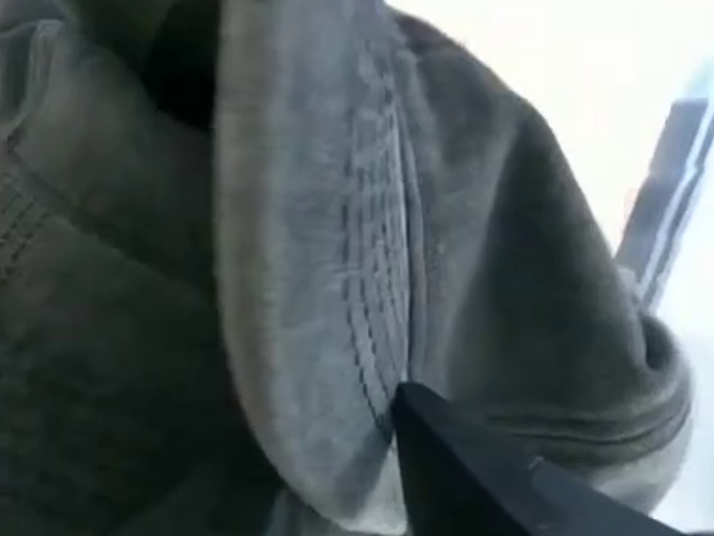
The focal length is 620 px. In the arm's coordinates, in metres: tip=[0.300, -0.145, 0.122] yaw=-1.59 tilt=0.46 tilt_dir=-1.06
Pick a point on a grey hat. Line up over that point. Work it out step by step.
Grey hat: pixel (327, 384)
Going straight down, the gripper lands at: (364, 420)
Offset right in the image ~ -0.012 m
Offset up in the image ~ 0.011 m
Image right, in the arm's axes = (cos(yaw), sin(yaw)) = (cos(-1.59), sin(-1.59)) = (-0.019, -1.000)
Image up, in the arm's axes = (-sin(yaw), cos(yaw)) = (1.000, -0.019)
Move = offset right * image right + offset up * image up = -0.012 * (-0.019, -1.000) + 0.011 * (1.000, -0.019) = (0.011, 0.012) m
Goal = tip + move = (0.300, -0.145) + (0.011, 0.012) = (0.311, -0.133) m
Distance to move = sqrt(0.011**2 + 0.012**2) = 0.016 m
Already lined up (within 0.02 m)? 0.016 < 0.02, so yes
